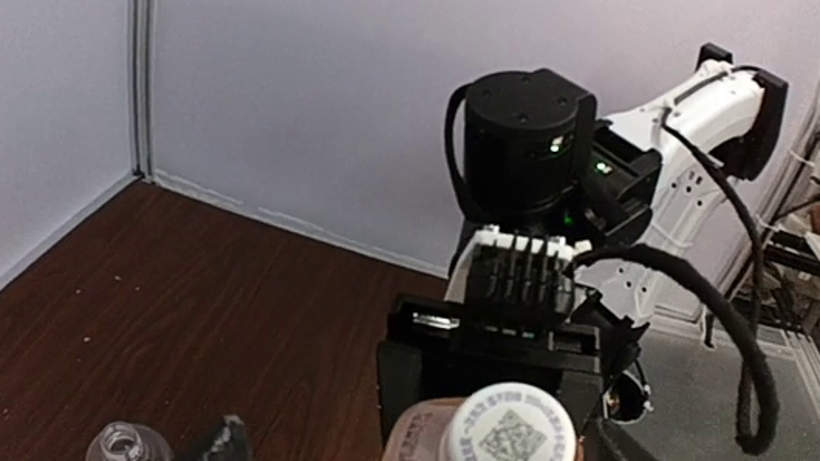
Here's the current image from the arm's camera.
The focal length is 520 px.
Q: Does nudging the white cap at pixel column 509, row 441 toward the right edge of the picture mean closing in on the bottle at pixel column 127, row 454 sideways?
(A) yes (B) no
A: B
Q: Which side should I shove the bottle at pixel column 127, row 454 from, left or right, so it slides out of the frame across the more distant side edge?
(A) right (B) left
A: B
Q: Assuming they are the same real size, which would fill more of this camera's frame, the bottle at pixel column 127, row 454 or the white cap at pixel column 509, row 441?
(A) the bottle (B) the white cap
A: B
